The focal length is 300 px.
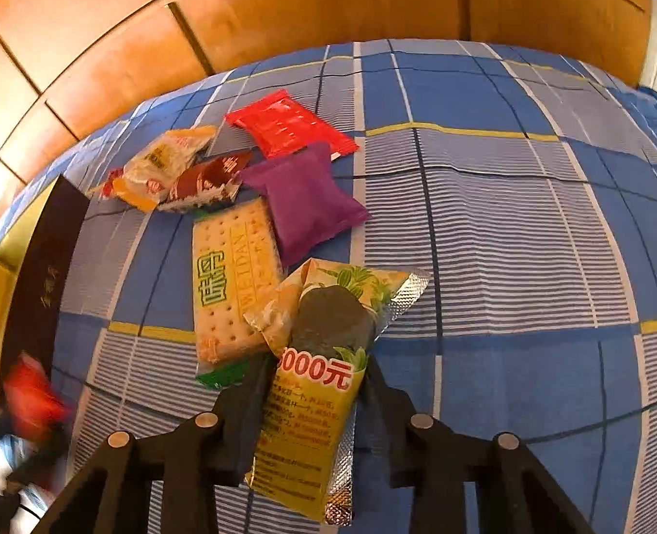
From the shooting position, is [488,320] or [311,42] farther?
[311,42]

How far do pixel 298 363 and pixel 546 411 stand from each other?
11.6 centimetres

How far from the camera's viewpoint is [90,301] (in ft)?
0.602

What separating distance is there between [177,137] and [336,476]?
0.856ft

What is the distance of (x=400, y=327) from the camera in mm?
134

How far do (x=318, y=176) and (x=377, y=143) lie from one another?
0.071 m

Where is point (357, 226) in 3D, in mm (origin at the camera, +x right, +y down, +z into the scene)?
(16, -23, 168)

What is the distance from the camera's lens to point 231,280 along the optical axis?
0.145 metres

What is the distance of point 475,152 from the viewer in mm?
179

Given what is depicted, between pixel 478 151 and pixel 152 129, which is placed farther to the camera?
pixel 152 129

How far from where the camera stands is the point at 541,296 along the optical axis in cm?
12.5

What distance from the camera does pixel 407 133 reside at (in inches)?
7.80

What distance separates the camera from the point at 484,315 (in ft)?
0.419

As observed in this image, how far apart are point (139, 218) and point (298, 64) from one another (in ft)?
0.821

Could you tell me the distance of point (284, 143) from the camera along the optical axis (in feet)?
0.662

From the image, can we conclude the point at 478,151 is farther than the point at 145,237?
No

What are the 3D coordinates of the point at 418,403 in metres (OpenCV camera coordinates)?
(0.040, 0.058, 0.115)

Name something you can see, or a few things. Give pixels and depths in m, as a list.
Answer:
- cloth (513, 237): 0.145 m
- brown packet (209, 179): 0.177 m
- purple packet (310, 198): 0.154 m
- flat red packet (290, 125): 0.211 m
- cracker packet (233, 285): 0.143 m
- yellow-green packet (315, 411): 0.097 m
